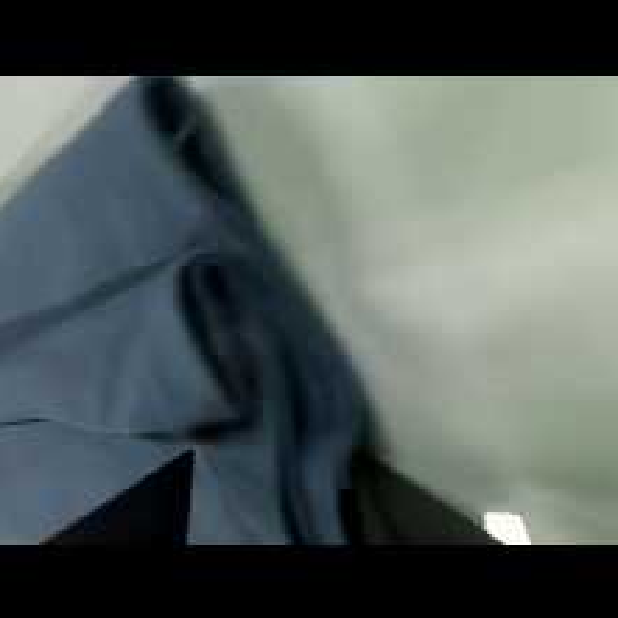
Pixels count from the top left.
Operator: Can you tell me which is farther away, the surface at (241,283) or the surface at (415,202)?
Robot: The surface at (241,283).
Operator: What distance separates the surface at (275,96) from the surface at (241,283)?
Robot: 4.8 cm.
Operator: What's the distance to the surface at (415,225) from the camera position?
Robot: 13.9 cm.
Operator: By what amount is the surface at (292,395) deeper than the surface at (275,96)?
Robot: 2.4 cm.
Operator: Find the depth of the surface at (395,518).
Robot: 15.1 cm.
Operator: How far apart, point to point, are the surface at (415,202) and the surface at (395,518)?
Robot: 7.3 cm.
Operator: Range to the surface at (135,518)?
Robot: 13.7 cm.
